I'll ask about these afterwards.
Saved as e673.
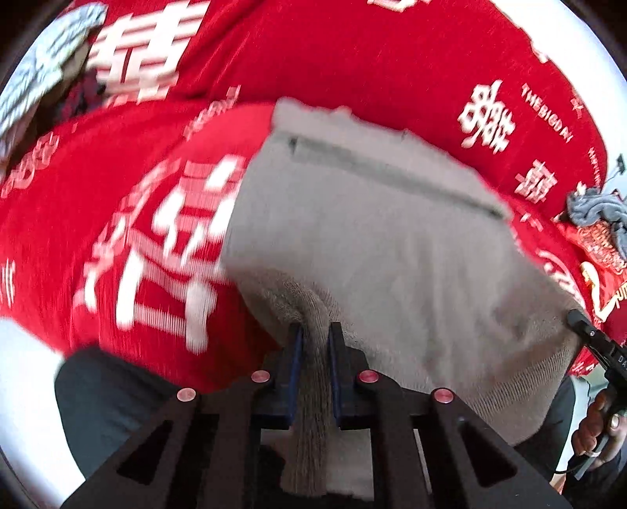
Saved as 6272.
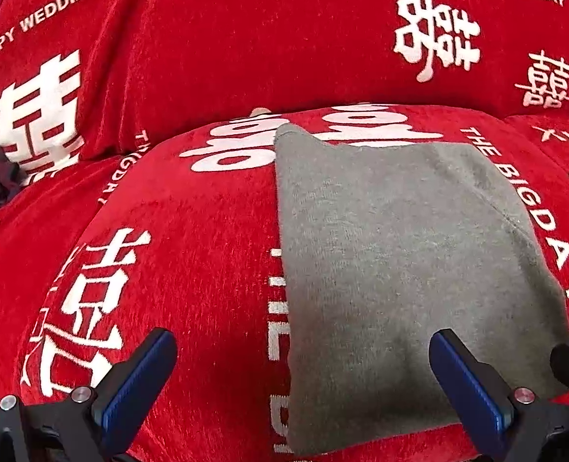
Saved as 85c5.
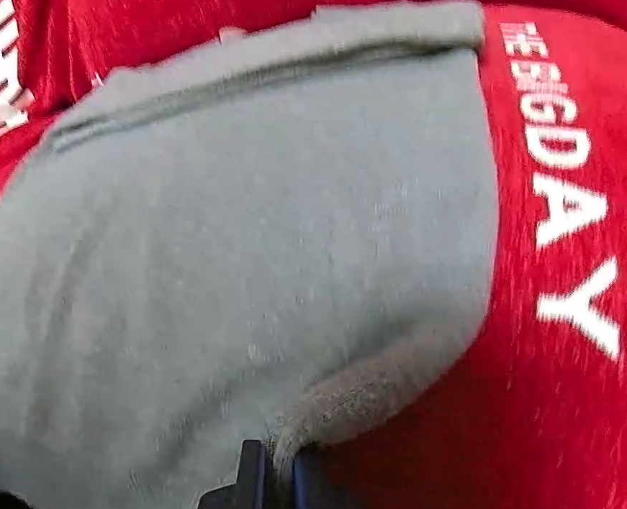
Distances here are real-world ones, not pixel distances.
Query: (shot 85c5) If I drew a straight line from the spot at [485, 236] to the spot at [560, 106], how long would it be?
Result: 11.6 centimeters.
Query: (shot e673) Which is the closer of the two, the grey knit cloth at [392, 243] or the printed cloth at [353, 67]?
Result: The grey knit cloth.
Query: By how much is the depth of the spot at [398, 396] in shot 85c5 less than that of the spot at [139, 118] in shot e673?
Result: 15.4 centimeters.
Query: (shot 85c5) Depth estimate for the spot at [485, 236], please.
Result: 16.5 centimeters.
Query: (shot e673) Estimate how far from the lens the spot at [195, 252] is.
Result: 18.3 centimeters.
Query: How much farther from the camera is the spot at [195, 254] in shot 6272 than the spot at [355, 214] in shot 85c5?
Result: 9.0 centimeters.
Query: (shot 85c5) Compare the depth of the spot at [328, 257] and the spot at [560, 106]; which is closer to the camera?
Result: The spot at [328, 257].
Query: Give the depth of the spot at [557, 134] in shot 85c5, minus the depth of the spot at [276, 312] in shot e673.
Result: 5.8 centimeters.
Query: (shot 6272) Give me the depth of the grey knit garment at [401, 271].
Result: 17.4 centimeters.
